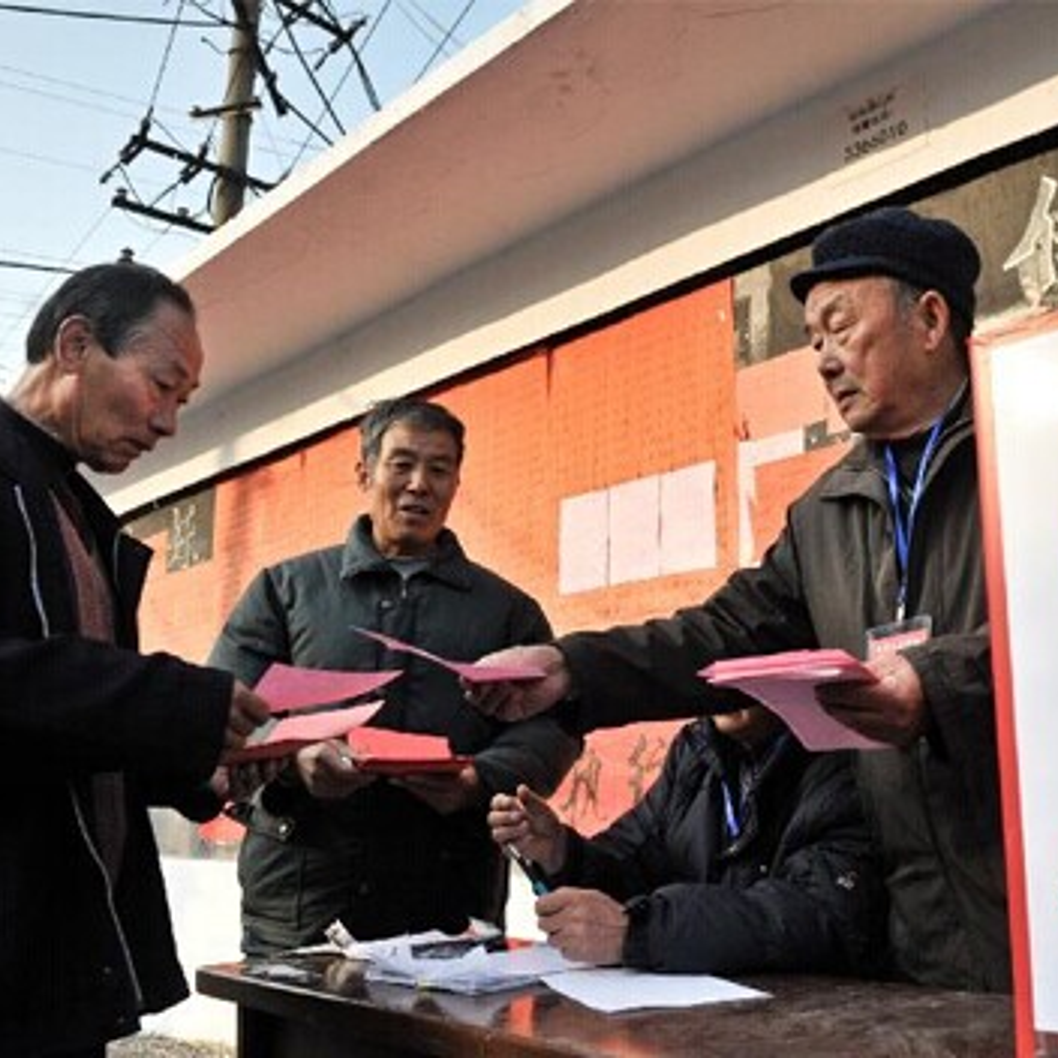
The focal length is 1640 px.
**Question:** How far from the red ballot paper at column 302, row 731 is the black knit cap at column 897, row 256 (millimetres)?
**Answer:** 975 millimetres

